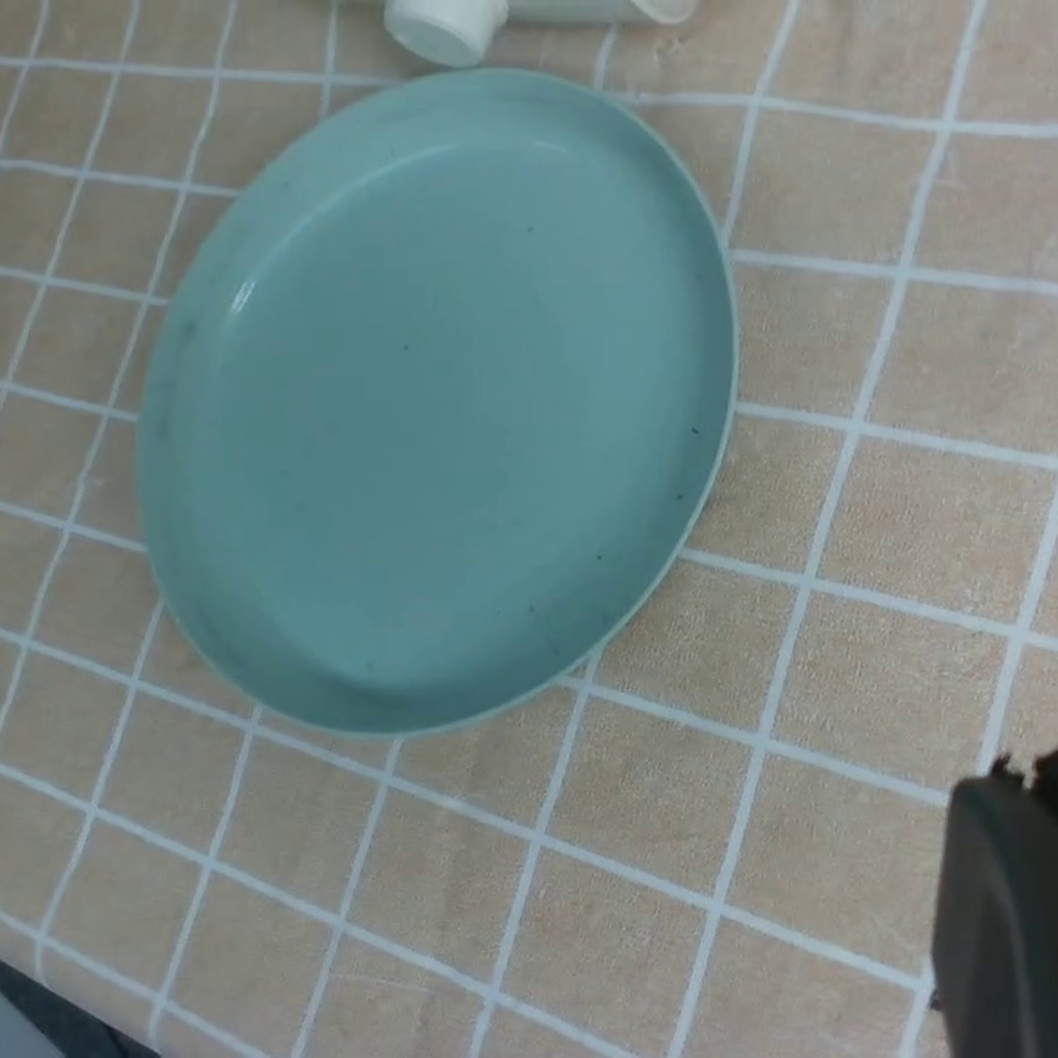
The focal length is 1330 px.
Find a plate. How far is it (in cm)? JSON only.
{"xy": [437, 413], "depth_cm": 37.9}
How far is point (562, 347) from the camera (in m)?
0.36
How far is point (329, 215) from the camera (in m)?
0.41
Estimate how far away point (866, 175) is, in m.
0.33
